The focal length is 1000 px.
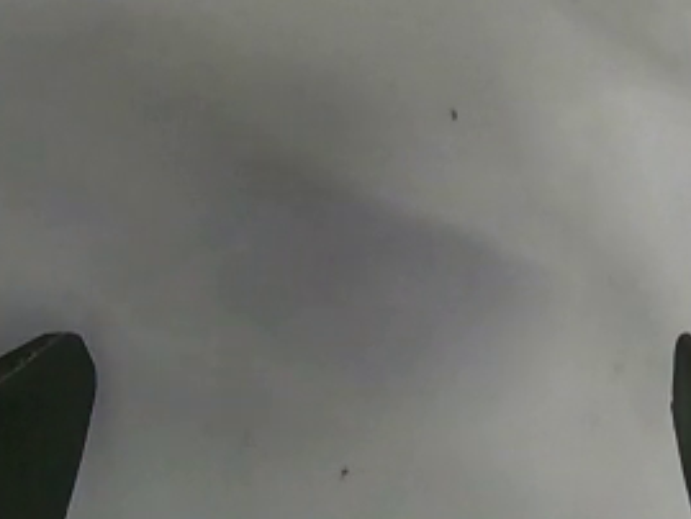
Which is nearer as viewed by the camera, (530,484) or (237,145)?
(237,145)

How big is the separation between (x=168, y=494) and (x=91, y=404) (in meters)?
0.026

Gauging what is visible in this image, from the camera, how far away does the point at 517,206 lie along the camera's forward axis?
0.173m

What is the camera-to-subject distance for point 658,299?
0.610 feet

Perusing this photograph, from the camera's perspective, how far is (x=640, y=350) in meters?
0.188

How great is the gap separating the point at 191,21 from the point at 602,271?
85mm

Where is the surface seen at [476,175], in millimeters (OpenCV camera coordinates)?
(22, -14, 169)

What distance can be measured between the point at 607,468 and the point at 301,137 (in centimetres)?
9.0

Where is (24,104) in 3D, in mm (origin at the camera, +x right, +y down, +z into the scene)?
(-46, -23, 148)

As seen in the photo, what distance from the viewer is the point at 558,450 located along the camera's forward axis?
0.623ft

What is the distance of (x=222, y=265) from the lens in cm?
16.3

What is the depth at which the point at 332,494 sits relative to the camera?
18.0cm

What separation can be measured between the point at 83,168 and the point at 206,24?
28mm

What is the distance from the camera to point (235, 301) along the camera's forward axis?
0.165m

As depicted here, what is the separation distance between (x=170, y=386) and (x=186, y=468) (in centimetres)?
1.5

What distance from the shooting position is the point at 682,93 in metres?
0.175

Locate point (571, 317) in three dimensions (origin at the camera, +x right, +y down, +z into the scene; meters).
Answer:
(0.042, 0.010, 0.182)

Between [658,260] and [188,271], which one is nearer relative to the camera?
[188,271]

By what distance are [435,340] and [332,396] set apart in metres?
0.020

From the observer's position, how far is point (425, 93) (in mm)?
163

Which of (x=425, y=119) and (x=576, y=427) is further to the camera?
(x=576, y=427)
